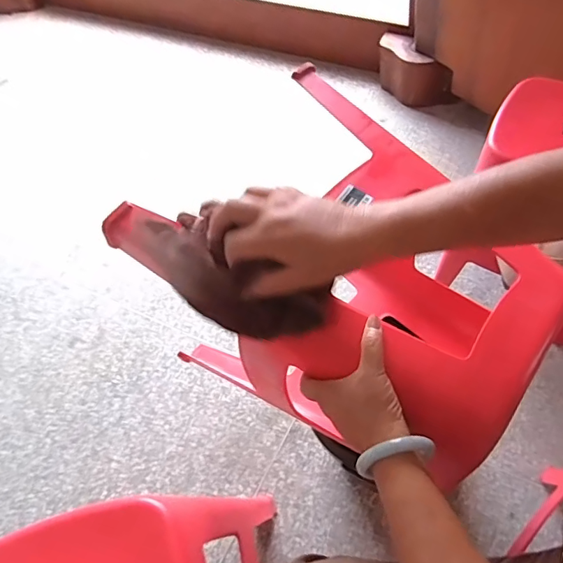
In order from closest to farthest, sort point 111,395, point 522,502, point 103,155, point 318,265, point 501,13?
1. point 318,265
2. point 522,502
3. point 111,395
4. point 501,13
5. point 103,155

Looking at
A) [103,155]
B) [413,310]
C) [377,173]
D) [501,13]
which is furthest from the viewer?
[103,155]

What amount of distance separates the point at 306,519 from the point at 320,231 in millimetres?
814

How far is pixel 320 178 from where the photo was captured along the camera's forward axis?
1739 millimetres

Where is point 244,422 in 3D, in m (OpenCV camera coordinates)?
(-0.079, 0.341, 1.169)

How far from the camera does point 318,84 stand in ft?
2.208

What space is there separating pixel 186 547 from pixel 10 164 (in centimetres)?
174.0

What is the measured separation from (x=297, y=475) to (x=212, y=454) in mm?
206

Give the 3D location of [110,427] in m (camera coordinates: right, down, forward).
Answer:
(-0.402, 0.356, 1.225)

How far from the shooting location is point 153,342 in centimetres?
134.5

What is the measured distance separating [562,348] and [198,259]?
1005 millimetres

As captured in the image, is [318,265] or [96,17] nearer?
[318,265]

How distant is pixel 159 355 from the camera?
131.5cm

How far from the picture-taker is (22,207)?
71.27 inches

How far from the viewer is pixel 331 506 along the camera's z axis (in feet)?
3.363

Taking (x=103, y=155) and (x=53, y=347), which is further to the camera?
(x=103, y=155)

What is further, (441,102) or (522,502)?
(441,102)

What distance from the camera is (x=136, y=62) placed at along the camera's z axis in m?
2.193

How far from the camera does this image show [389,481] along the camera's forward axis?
408 mm

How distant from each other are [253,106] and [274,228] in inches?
67.14

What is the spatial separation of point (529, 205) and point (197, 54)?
205.8 cm

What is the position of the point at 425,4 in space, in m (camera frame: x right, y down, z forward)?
(0.475, -0.893, 1.505)

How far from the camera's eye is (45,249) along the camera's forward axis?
5.344 ft
